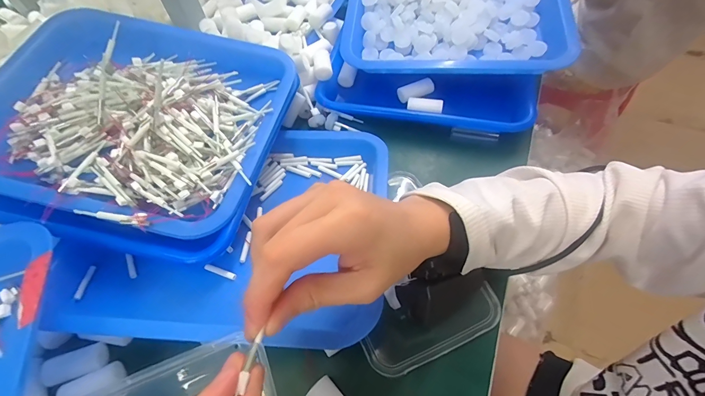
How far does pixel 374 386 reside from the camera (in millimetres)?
249

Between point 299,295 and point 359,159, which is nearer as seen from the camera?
point 299,295

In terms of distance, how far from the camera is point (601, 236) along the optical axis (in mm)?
264

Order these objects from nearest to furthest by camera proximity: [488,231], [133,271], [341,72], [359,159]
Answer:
1. [488,231]
2. [133,271]
3. [359,159]
4. [341,72]

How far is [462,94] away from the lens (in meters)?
0.392

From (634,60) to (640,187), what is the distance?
689mm

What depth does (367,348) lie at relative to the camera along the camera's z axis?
0.266 m

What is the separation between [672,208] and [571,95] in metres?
0.821

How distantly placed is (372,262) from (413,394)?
0.137 meters

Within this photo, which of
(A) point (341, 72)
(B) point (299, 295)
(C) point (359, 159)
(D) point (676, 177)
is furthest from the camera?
(A) point (341, 72)

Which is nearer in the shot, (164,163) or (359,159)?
(164,163)

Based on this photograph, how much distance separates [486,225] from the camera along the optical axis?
0.213 metres

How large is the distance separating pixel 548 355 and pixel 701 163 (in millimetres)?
1559

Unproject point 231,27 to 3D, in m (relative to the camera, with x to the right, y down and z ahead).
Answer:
(-0.145, -0.203, 0.393)

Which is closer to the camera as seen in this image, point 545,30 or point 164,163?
point 164,163

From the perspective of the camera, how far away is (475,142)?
0.365 meters

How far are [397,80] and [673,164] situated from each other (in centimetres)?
169.7

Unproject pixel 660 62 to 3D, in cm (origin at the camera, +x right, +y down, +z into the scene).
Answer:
(68.0, -29.9, 72.7)

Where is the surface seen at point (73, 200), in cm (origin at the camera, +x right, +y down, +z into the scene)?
(-22.6, 0.2, 26.7)

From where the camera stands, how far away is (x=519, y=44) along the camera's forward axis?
389mm

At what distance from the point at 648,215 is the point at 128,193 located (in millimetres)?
409

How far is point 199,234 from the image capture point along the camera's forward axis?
0.880 feet

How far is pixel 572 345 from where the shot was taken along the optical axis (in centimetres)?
90.7
